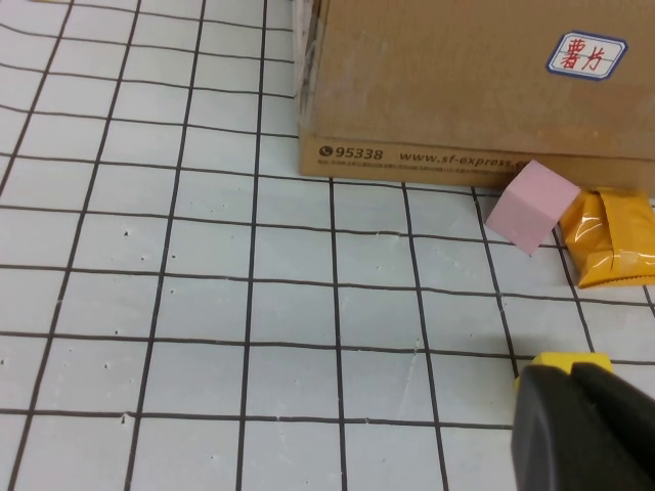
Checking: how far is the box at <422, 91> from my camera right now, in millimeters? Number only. 340
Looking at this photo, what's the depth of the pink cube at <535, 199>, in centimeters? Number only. 36.6
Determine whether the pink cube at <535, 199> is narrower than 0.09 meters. yes
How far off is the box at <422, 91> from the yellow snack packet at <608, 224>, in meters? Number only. 0.139
